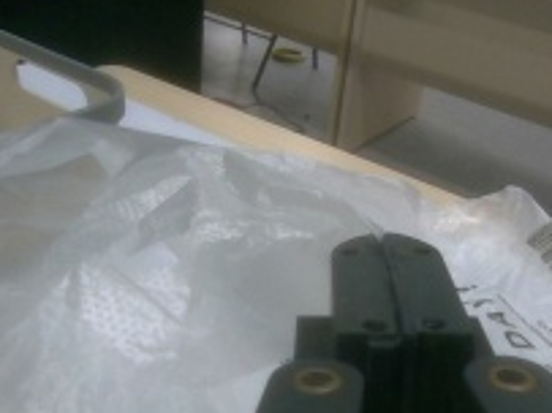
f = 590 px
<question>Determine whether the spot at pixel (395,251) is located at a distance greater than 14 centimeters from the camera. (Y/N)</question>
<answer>N.</answer>
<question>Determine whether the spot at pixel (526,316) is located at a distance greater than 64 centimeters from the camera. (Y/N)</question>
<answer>N.</answer>
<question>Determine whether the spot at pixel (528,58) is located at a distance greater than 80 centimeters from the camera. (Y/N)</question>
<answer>Y.</answer>
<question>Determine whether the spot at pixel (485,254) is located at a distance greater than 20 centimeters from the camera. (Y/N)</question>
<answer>Y.</answer>
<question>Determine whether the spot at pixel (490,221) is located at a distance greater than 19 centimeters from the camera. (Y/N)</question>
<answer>Y.</answer>
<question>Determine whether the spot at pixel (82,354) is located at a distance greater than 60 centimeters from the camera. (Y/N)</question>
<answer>N.</answer>
